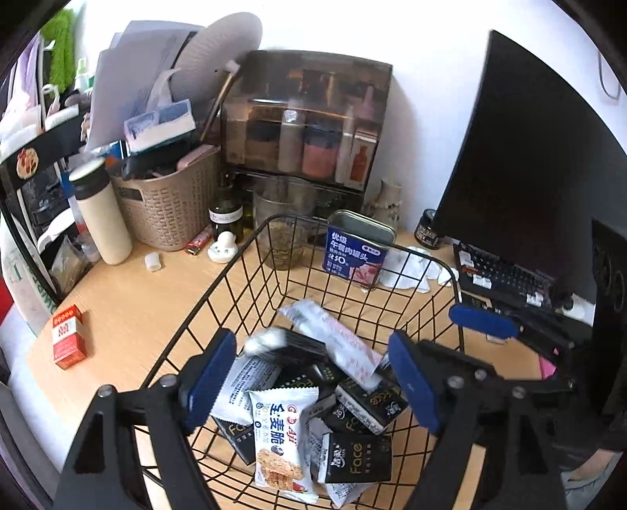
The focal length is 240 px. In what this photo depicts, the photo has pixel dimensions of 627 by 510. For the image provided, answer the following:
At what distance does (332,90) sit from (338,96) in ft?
0.044

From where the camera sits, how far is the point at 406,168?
419 mm

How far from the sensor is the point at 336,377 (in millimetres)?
221

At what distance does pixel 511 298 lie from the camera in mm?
354

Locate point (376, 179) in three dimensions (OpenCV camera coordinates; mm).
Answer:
(134, -175, 453)

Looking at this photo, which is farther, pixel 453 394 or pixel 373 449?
pixel 373 449

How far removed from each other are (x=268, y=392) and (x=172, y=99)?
1.289 feet

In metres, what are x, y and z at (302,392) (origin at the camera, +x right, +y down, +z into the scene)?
(-0.006, 0.095, 0.163)

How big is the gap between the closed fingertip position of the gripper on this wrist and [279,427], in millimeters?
90

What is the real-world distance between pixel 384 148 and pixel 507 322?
0.390 meters

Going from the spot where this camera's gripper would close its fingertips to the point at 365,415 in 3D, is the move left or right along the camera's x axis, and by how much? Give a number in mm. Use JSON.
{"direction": "right", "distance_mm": 49}

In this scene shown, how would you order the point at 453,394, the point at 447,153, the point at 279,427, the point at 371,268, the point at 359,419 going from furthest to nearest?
the point at 447,153 → the point at 371,268 → the point at 359,419 → the point at 279,427 → the point at 453,394

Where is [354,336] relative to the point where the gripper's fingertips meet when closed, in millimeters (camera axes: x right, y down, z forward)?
(48, 41, 119)

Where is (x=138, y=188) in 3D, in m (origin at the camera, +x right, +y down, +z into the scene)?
(-0.245, -0.112, 0.267)

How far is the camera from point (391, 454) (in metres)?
0.156

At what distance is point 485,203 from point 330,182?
23.5cm

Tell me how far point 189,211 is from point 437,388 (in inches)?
15.01

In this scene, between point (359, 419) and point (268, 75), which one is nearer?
point (359, 419)

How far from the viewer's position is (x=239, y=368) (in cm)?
20.0

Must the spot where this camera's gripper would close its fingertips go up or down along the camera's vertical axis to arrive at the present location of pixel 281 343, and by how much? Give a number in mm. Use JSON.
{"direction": "down", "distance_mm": 30}

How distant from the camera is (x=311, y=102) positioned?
10.86 inches

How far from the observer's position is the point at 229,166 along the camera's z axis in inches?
14.07

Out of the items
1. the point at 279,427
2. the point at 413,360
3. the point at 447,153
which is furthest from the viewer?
the point at 447,153

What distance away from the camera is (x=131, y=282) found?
12.03 inches

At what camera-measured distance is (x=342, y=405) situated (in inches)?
8.12

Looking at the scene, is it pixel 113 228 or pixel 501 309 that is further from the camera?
pixel 501 309

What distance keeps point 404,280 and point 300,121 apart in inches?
11.15
